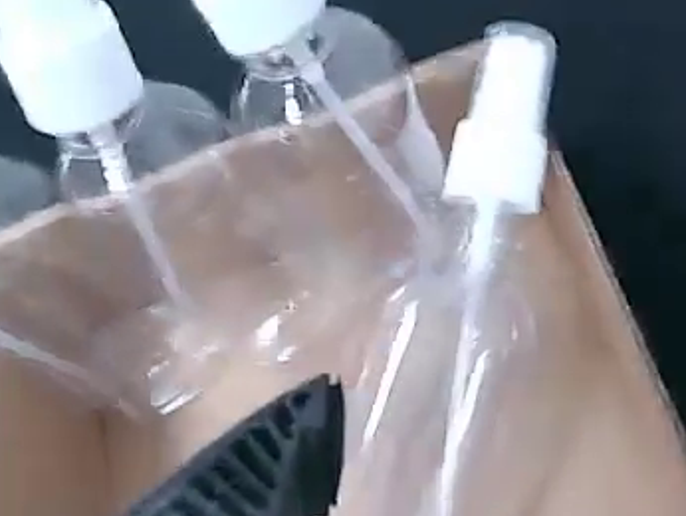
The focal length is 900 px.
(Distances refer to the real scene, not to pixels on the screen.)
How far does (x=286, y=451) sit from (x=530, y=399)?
0.441 ft

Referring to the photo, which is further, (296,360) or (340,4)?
(340,4)

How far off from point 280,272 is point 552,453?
9.1cm

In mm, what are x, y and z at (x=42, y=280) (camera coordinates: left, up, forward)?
(76, -6, 239)

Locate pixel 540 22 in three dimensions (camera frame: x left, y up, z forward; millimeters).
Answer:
(-66, 78, 297)

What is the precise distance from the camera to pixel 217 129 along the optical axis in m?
0.20

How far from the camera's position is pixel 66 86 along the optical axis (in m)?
0.17

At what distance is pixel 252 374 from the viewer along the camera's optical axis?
0.878ft

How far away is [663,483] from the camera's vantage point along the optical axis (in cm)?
21.3

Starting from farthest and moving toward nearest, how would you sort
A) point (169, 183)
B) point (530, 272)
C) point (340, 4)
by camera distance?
point (340, 4)
point (530, 272)
point (169, 183)

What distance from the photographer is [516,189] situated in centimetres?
20.8

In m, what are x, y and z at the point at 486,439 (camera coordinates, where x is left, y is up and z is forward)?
(-0.038, -0.048, 0.233)

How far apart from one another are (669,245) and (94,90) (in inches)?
6.18

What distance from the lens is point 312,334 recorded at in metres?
0.26

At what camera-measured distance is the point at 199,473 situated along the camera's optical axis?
0.11 m

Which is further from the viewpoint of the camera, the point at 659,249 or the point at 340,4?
the point at 340,4

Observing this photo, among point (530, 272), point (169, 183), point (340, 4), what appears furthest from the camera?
point (340, 4)

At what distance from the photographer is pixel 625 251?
0.816 feet

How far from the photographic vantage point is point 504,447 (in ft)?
0.76

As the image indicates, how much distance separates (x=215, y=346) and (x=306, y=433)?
0.16 metres

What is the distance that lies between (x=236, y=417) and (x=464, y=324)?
71 mm

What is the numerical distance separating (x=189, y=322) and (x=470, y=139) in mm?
105
